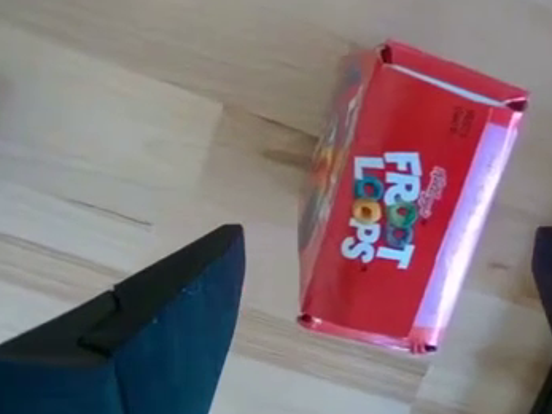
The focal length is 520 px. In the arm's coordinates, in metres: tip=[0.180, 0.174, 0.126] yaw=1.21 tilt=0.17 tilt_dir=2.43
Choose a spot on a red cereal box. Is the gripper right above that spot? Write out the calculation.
Red cereal box: pixel (417, 140)
Going straight down, the gripper lands at: (385, 222)
Offset right in the image ≈ 0.007 m
Offset up in the image ≈ 0.020 m
Image right, in the arm's axes = (cos(yaw), sin(yaw)) = (cos(1.21), sin(1.21)) = (0.353, 0.936)
Image up, in the arm's axes = (-sin(yaw), cos(yaw)) = (-0.936, 0.353)
Move = offset right × image right + offset up × image up = 0.007 × (0.353, 0.936) + 0.020 × (-0.936, 0.353) = (-0.016, 0.014) m
New position = tip + move = (0.180, 0.174) + (-0.016, 0.014) = (0.164, 0.188) m
Length of the move = √((-0.016)² + 0.014²) = 0.021 m
Lined up (within 0.02 m)? 0.021 ≥ 0.02, so no
